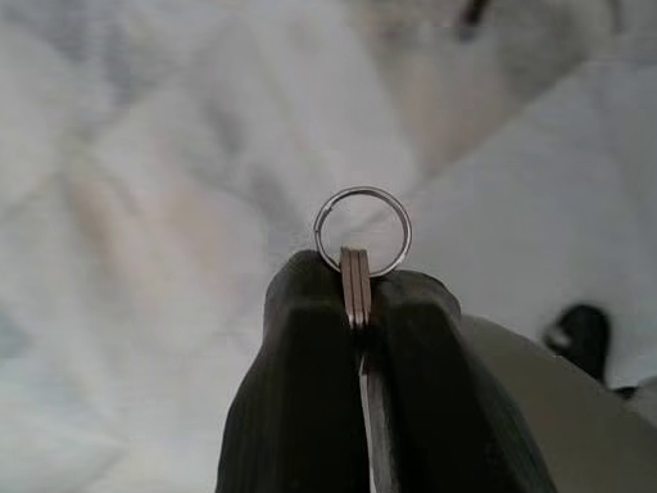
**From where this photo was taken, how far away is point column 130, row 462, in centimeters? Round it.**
69

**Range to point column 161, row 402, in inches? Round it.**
26

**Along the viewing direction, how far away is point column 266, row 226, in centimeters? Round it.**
64

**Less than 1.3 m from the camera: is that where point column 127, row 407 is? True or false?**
true

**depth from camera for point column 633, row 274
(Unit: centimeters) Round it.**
65

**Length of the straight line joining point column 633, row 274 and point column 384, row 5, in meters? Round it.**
0.45

